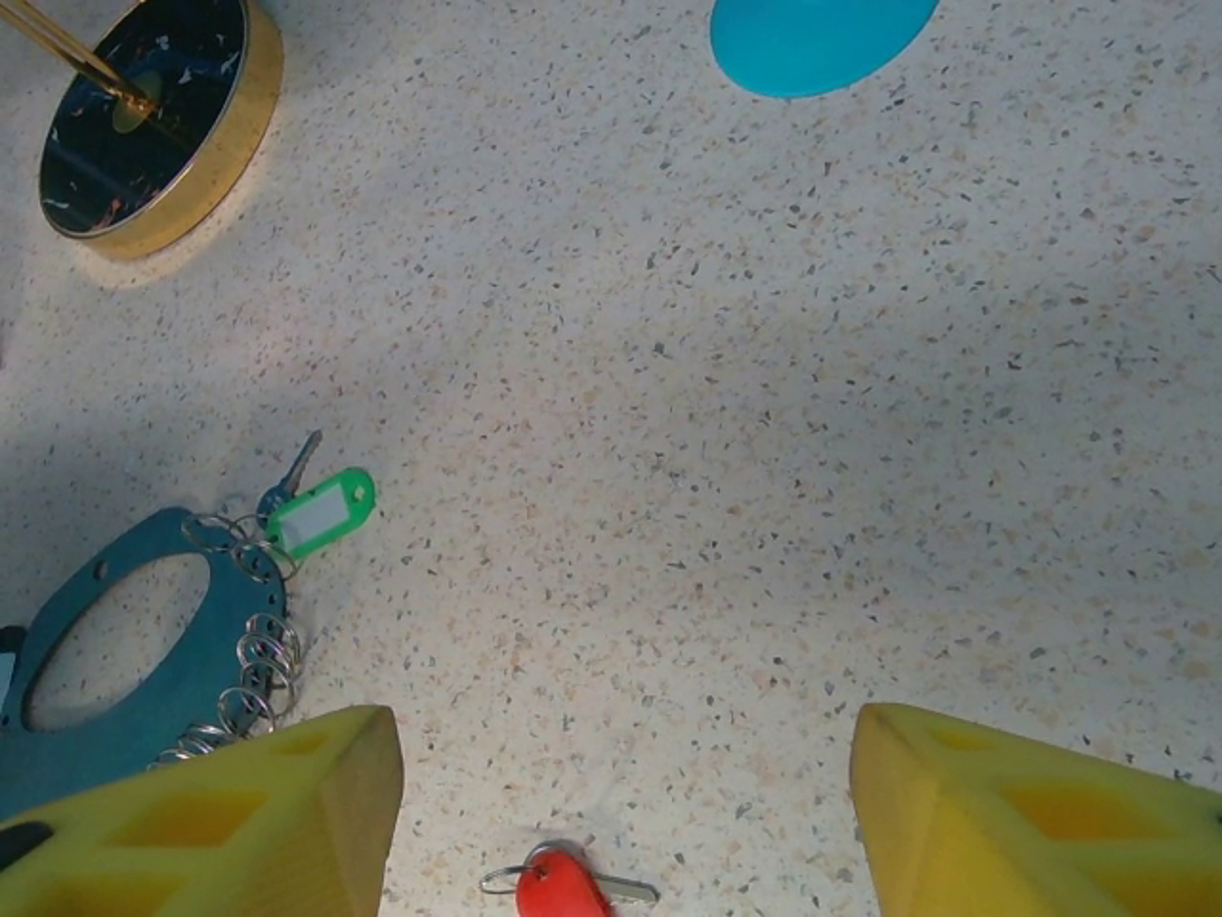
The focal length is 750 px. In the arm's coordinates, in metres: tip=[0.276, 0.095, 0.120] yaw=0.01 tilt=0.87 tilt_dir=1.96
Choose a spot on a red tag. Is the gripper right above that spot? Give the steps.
Red tag: pixel (558, 887)
Going straight down, the gripper lands at: (801, 732)
Error right in the image ≈ -0.066 m
Error up in the image ≈ -0.038 m
Image right, in the arm's axes = (cos(yaw), sin(yaw)) = (cos(0.01), sin(0.01)) = (1.000, 0.010)
Image up, in the arm's axes = (-sin(yaw), cos(yaw)) = (-0.010, 1.000)
Move = error right × image right + error up × image up = -0.066 × (1.000, 0.010) + (-0.038) × (-0.010, 1.000) = (-0.066, -0.039) m
Target = tip + move = (0.276, 0.095) + (-0.066, -0.039) = (0.210, 0.056) m
Length of the move = √((-0.066)² + (-0.039)²) = 0.077 m
Lined up (within 0.02 m)? 0.077 ≥ 0.02, so no
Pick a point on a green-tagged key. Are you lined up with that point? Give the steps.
Green-tagged key: pixel (333, 507)
Going straight down, the gripper lands at: (801, 732)
Error right in the image ≈ -0.162 m
Error up in the image ≈ 0.080 m
Image right, in the arm's axes = (cos(yaw), sin(yaw)) = (cos(0.01), sin(0.01)) = (1.000, 0.010)
Image up, in the arm's axes = (-sin(yaw), cos(yaw)) = (-0.010, 1.000)
Move = error right × image right + error up × image up = -0.162 × (1.000, 0.010) + 0.080 × (-0.010, 1.000) = (-0.163, 0.078) m
Target = tip + move = (0.276, 0.095) + (-0.163, 0.078) = (0.113, 0.173) m
Length of the move = √((-0.163)² + 0.078²) = 0.181 m
Lined up (within 0.02 m)? 0.181 ≥ 0.02, so no
